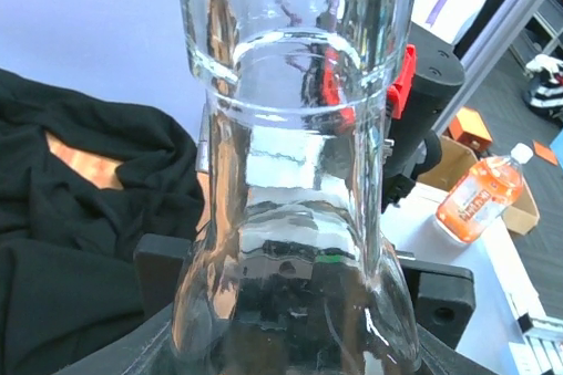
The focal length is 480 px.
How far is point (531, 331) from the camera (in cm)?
81.2
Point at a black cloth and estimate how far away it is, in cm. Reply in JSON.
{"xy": [43, 303], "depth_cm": 43.0}
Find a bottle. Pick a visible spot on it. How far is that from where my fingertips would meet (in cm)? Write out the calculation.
Where the fingertips would meet: pixel (293, 312), depth ≈ 14.9 cm
Bottle: pixel (488, 189), depth ≈ 83.2 cm
Ahead = object depth - fingertip depth = 83.2 - 14.9 = 68.3 cm
Right of the fingertips ≈ 33.7 cm
Down from the fingertips ≈ -12.8 cm
Total distance = √(ahead² + right² + down²) = √(68.3² + 33.7² + (-12.8)²) = 77.2 cm
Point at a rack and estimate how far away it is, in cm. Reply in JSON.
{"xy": [555, 20], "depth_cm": 397.8}
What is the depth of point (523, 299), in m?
0.884
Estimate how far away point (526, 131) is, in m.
3.562
